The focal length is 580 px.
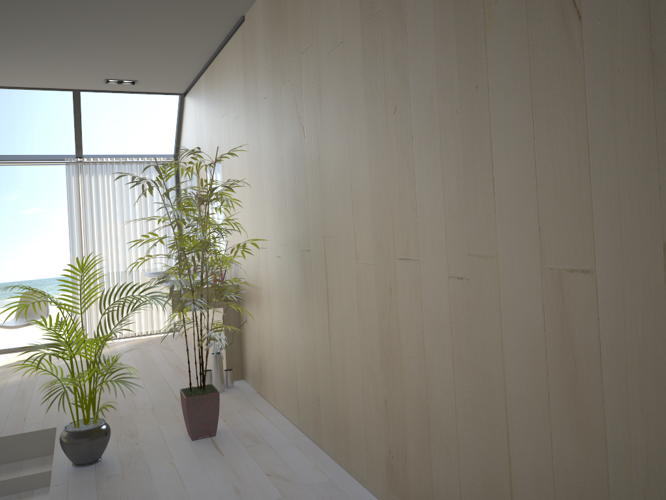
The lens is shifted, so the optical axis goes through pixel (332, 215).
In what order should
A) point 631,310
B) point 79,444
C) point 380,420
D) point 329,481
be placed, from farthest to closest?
point 79,444, point 329,481, point 380,420, point 631,310

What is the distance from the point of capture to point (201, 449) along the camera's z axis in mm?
3250

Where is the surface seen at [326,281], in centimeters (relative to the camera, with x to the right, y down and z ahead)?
(-3, 34, 299)

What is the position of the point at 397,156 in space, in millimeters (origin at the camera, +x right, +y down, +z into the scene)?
(254, -233, 2285)

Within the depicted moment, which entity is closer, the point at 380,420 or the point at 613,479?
the point at 613,479

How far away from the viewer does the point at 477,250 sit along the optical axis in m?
1.85

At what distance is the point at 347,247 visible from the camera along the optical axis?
9.00 ft

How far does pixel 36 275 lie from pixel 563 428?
1646cm

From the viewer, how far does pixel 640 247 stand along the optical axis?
1313 mm

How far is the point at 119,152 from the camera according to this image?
1632 cm

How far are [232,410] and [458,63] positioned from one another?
2926 millimetres

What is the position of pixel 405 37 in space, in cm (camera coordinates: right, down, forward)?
(28, -68, 219)

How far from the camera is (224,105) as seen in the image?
4.81 metres

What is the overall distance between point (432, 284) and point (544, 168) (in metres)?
0.68

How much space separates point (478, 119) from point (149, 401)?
343 centimetres

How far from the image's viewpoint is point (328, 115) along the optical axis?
288 centimetres

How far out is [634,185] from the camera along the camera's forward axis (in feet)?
4.33

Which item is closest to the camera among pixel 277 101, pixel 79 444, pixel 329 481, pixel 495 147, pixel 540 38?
pixel 540 38

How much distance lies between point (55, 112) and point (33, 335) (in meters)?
6.08

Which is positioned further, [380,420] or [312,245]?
[312,245]

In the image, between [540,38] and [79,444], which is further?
[79,444]

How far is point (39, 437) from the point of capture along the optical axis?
146 inches

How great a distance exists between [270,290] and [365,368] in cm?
140
